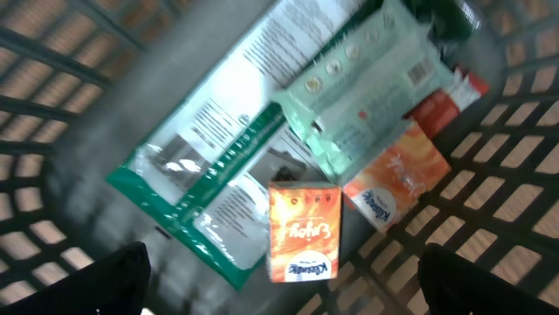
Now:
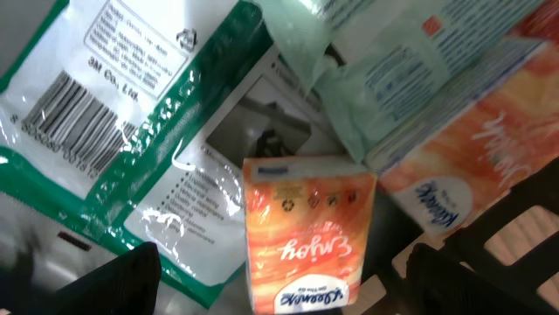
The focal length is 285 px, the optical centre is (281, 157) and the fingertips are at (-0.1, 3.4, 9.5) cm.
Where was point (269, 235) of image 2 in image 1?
[283, 219]
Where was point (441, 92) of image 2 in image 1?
[372, 146]
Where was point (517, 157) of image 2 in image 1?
[414, 178]
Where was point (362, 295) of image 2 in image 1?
[341, 274]
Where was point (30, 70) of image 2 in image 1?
[160, 132]
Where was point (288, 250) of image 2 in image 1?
[294, 231]
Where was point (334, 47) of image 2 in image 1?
[316, 123]
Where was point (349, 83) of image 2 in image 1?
[325, 140]
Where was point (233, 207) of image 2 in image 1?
[260, 214]
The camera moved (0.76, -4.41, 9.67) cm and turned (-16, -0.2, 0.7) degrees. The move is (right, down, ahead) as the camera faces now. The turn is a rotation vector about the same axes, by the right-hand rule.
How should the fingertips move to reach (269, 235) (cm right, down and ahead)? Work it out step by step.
Same point in image 1: (283, 219)
Lens distortion: small
With the camera's turn undone = (283, 219) rotated by (16, 0.2, -0.7) degrees = (284, 138)
Shift in y = 138 - 235 = -97 px
Pixels from centre = 138 - 157 = -19 px
Depth = (focal length * move down - pixels from centre * move ahead) / shift = (285 * (-4.41) - (-19) * 9.67) / (-97) = (-1256.85 - (-183.73)) / (-97) = -1073.12 / (-97) = 11.1 cm
Right of the camera = (x - centre x) * depth / focal length = (269 - 281) * 11.1 / 285 = -0.5 cm
Down from the camera = (y - centre y) * depth / focal length = (235 - 157) * 11.1 / 285 = 3.0 cm
Offset = (right, down, depth) - fingertips = (-0.5, 3.0, 11.1) - (-0.1, 3.4, 9.5) = (-0.4, -0.4, 1.6) cm
Between the fingers? no
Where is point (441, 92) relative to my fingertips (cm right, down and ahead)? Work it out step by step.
Same point in image 1: (372, 146)
Lens distortion: small
With the camera's turn undone = (372, 146) rotated by (16, 0.2, -0.7) degrees = (377, 62)
Shift in x = 377 - 441 = -64 px
Pixels from centre = 377 - 281 = 96 px
Depth = (focal length * move right - pixels from centre * move ahead) / shift = (285 * 0.76 - 96 * 9.67) / (-64) = (216.6 - 928.32) / (-64) = -711.72 / (-64) = 11.1 cm
Right of the camera = (x - centre x) * depth / focal length = (441 - 281) * 11.1 / 285 = 6.2 cm
Down from the camera = (y - centre y) * depth / focal length = (92 - 157) * 11.1 / 285 = -2.5 cm
Offset = (right, down, depth) - fingertips = (6.2, -2.5, 11.1) - (-0.1, 3.4, 9.5) = (6.3, -5.9, 1.6) cm
Between the fingers? no
